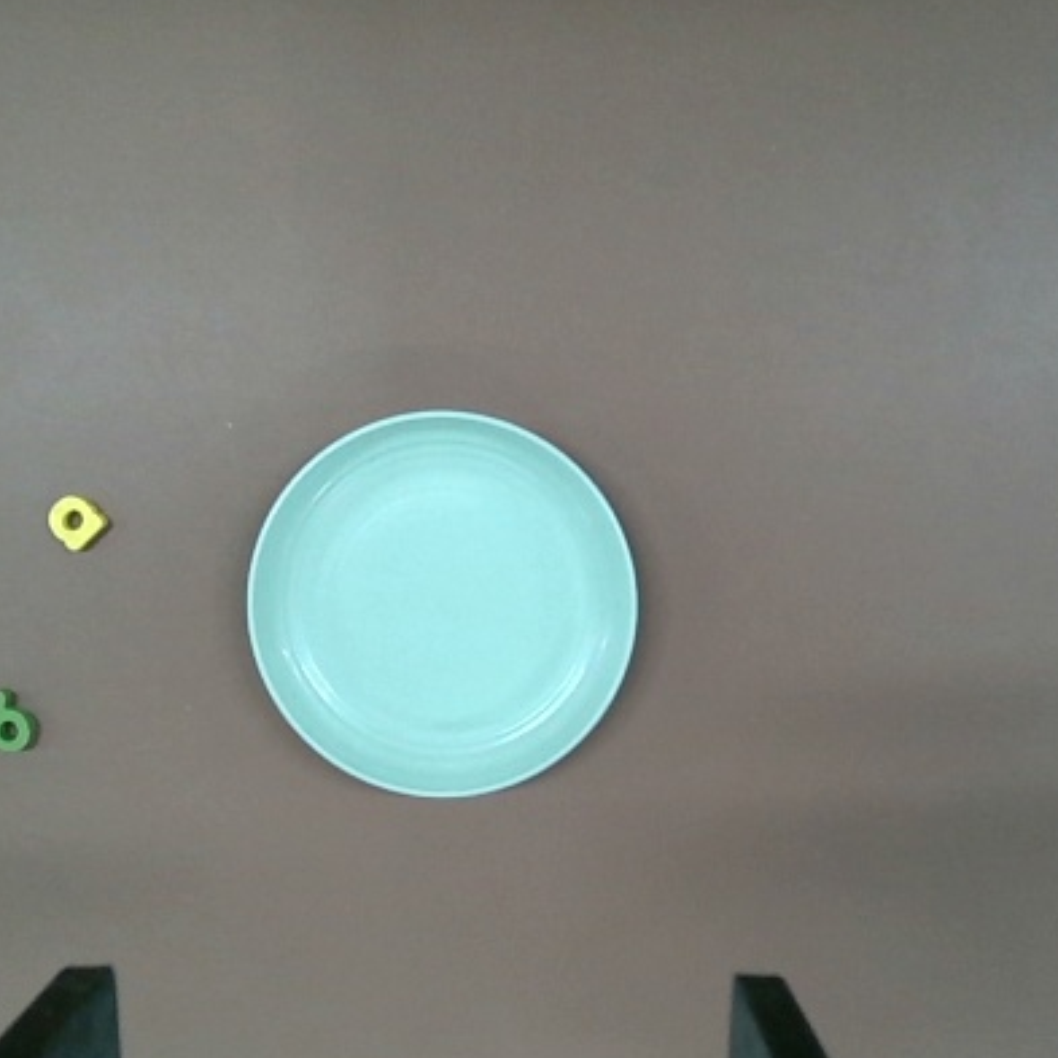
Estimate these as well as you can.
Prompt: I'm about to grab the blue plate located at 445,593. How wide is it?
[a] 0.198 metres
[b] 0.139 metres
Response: [a] 0.198 metres

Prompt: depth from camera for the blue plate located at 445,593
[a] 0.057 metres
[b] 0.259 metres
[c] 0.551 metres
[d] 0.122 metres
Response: [c] 0.551 metres

